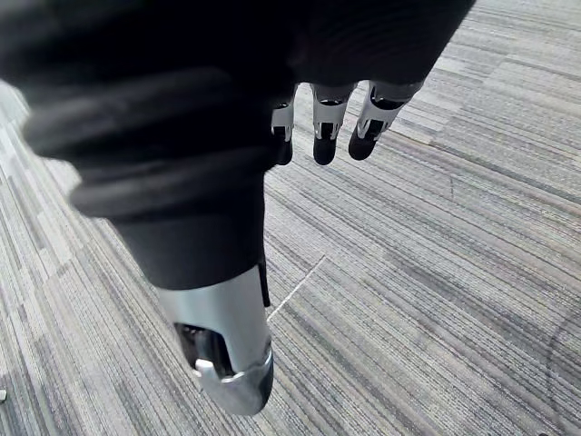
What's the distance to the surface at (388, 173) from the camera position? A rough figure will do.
approximately 22 in
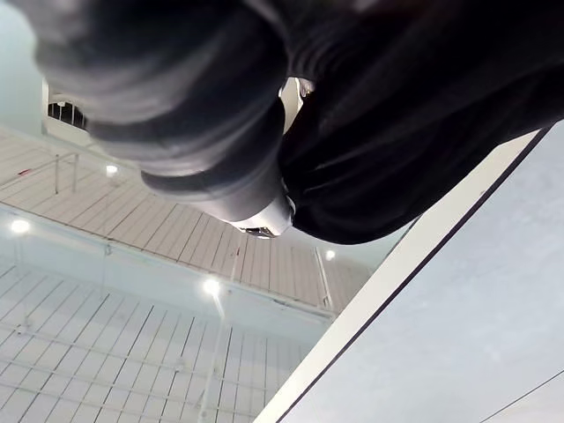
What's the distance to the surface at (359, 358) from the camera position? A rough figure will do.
approximately 25 in
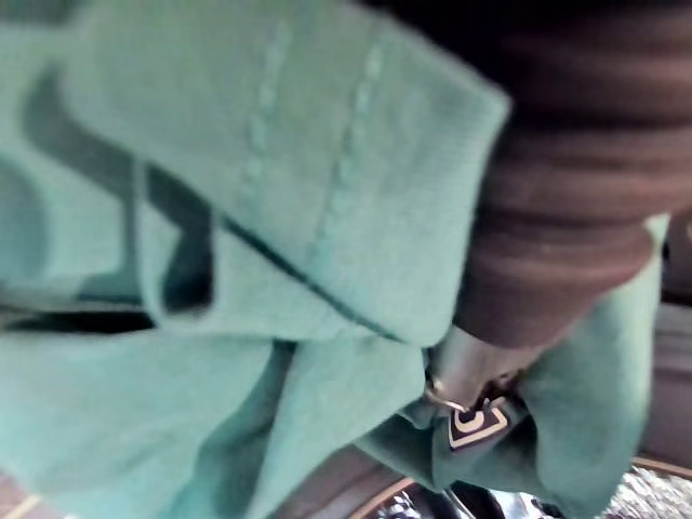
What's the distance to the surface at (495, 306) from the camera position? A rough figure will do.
approximately 3 in
